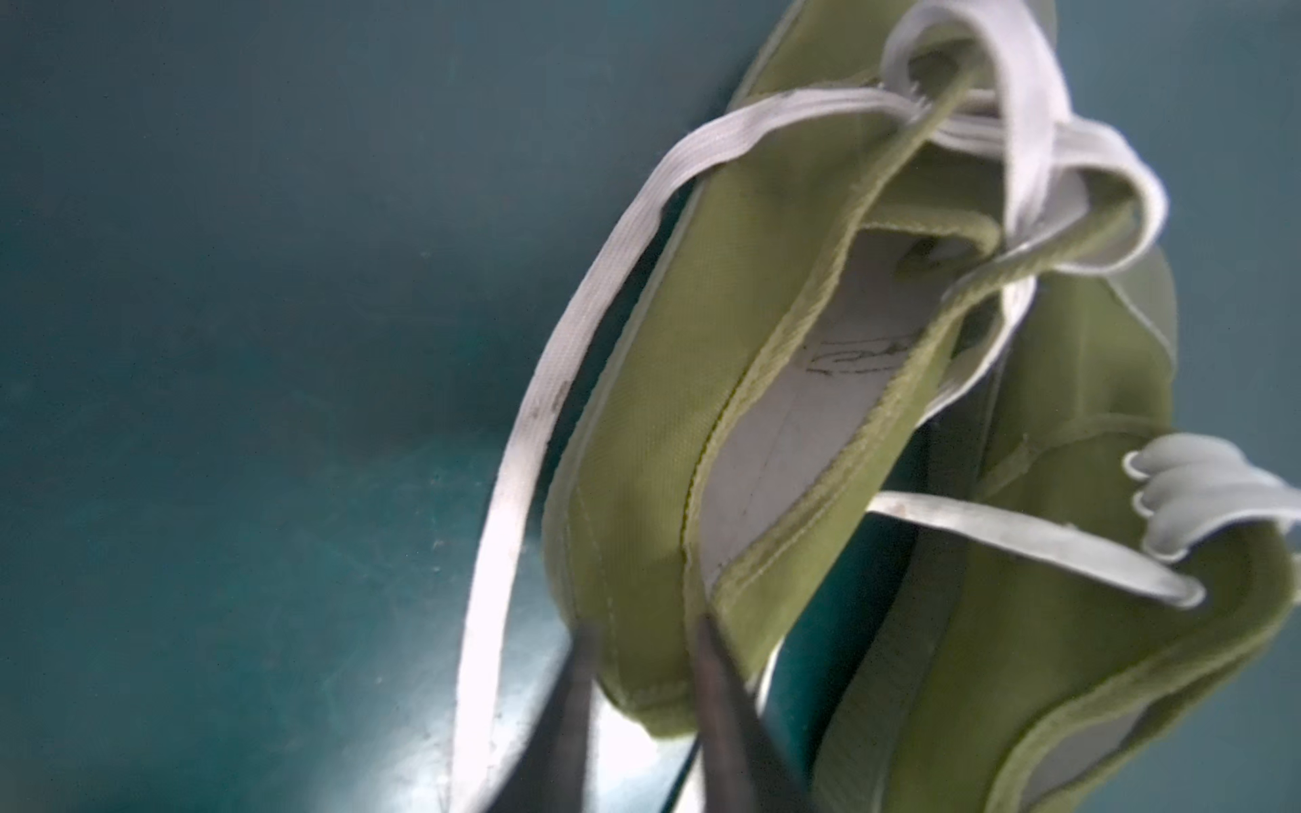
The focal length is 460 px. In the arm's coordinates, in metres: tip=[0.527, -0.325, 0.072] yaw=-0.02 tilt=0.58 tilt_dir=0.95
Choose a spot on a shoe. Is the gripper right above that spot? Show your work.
Shoe: pixel (747, 382)
Where the gripper would land: (644, 652)
Error right in the picture ≈ 0.024 m
Error up in the picture ≈ 0.052 m
Picture right, in the arm's axes = (cos(yaw), sin(yaw)) = (cos(-0.02), sin(-0.02)) = (1.000, -0.020)
Picture up, in the arm's axes = (-sin(yaw), cos(yaw)) = (0.020, 1.000)
Move = error right × picture right + error up × picture up = 0.024 × (1.000, -0.020) + 0.052 × (0.020, 1.000) = (0.025, 0.052) m
Target = tip + move = (0.527, -0.325) + (0.025, 0.052) = (0.552, -0.273) m
Distance to move = √(0.025² + 0.052²) = 0.058 m
Lined up (within 0.02 m)? 0.058 ≥ 0.02, so no
